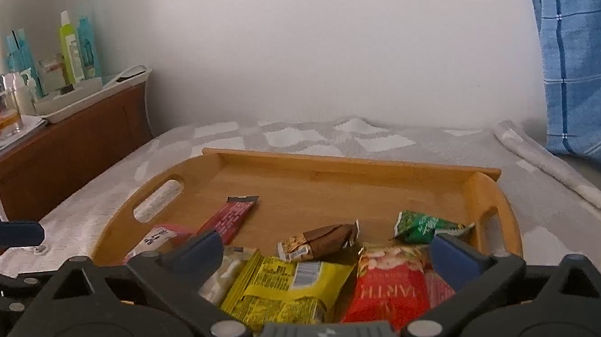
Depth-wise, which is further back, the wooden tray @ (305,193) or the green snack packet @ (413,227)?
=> That would be the wooden tray.
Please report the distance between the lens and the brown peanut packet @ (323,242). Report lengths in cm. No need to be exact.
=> Around 25cm.
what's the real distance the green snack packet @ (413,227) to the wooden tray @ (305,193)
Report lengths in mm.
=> Roughly 140mm.
